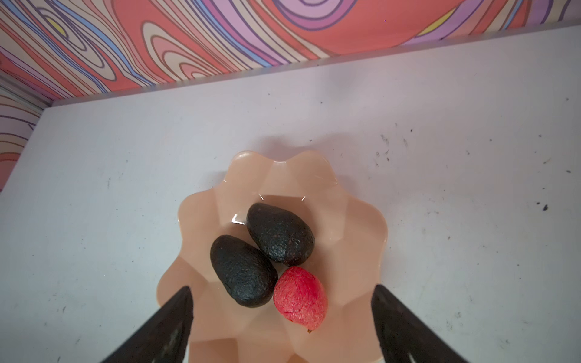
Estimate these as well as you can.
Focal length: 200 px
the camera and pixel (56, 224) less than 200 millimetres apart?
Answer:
No.
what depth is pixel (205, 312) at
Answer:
23.8 centimetres.
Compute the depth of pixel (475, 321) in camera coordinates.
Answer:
21.0 centimetres.
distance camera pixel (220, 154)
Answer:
35.6 centimetres.
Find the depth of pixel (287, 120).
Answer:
34.8 centimetres.
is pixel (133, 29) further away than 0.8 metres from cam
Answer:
No.
